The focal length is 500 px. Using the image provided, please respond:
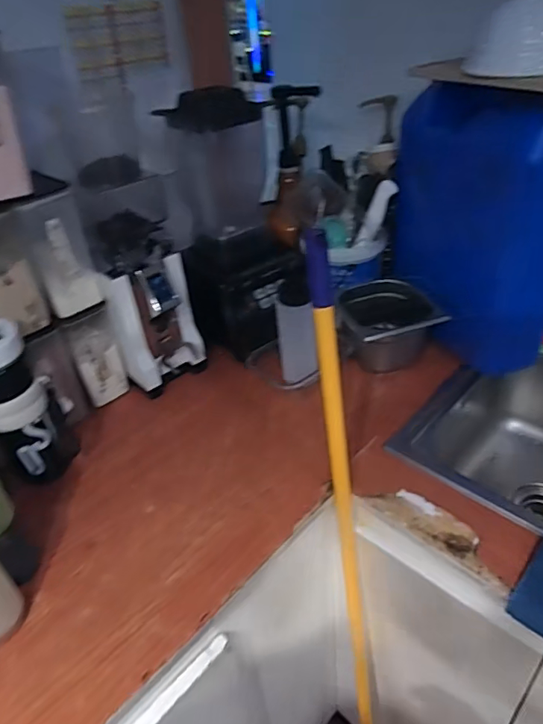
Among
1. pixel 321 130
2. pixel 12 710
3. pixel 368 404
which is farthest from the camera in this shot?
pixel 321 130

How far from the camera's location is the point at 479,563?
1.926ft

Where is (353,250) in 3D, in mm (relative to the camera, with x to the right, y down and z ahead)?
(146, -198, 894)

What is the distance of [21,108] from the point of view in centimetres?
74.8

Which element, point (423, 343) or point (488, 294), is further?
point (423, 343)

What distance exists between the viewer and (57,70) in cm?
76.6

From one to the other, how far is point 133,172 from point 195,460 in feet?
1.406

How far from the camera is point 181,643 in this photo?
1.770 ft

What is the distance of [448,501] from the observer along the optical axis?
0.656 meters

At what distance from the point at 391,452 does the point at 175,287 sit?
425 mm

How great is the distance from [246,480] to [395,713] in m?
0.604

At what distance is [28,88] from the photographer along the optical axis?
74.8 cm

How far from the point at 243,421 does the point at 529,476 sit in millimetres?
568

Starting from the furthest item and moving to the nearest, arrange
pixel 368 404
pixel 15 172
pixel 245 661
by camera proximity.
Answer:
pixel 368 404, pixel 245 661, pixel 15 172

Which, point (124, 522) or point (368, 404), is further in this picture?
point (368, 404)

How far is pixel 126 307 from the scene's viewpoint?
2.581ft

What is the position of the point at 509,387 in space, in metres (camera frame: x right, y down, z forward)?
(0.443, 0.047, 0.939)

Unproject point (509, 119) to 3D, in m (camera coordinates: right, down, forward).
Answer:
(0.312, -0.319, 0.662)

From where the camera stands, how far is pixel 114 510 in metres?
0.685

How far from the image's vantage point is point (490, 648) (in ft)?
2.046

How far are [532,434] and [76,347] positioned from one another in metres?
0.837

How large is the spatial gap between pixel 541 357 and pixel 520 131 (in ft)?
1.343
